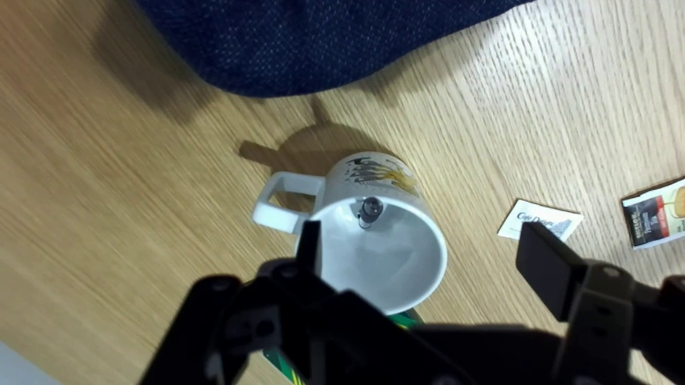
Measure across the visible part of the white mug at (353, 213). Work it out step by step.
Real size ≈ 12.1 cm
Edge pixels: (308, 175), (438, 285)
Size in the image = √((438 - 308)² + (285 - 175)²) = 170 px
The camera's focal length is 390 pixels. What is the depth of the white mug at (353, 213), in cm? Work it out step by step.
Depth = focal length · real size / size in the image = 390 · 12.1 / 170 = 27.8 cm
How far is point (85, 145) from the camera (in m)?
0.317
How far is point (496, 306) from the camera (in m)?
0.380
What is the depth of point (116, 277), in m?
0.388
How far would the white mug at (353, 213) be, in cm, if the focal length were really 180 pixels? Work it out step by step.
Depth = focal length · real size / size in the image = 180 · 12.1 / 170 = 12.8 cm
